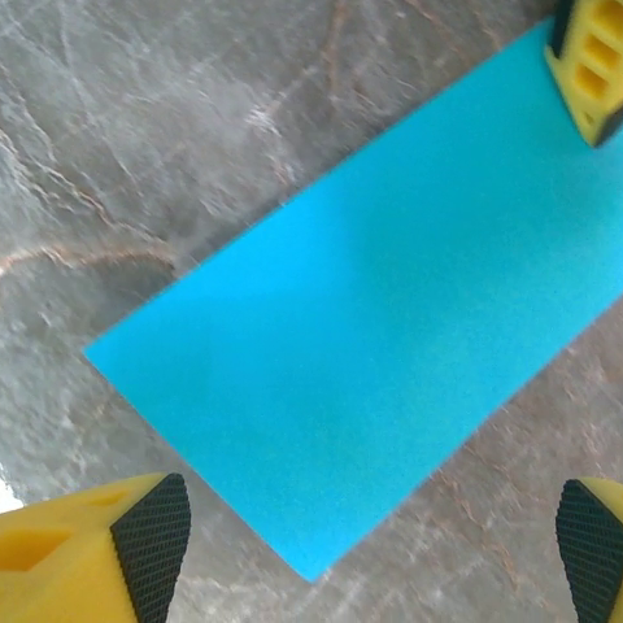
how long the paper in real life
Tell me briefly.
I'd put the paper at 15.1 cm.
